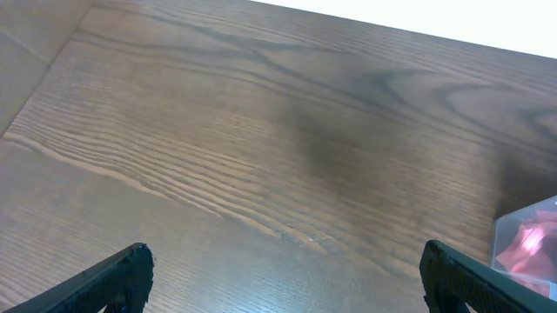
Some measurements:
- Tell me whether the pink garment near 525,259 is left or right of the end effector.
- right
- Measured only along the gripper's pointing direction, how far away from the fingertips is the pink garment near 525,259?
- about 0.128 m
